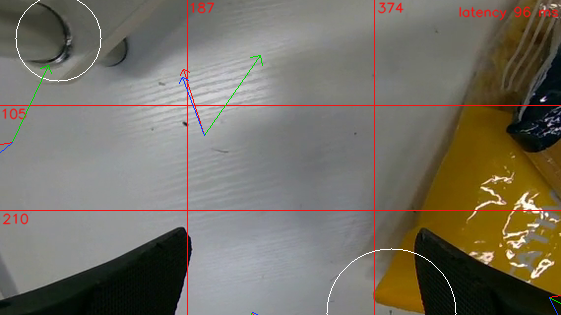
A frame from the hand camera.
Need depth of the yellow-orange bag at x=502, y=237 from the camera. I'd say 24.1 cm.
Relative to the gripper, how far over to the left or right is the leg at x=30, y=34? It comes to 11.2 cm left.
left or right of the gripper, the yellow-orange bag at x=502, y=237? Right, judging by the image.
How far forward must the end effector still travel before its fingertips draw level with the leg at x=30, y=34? 6.6 cm more.
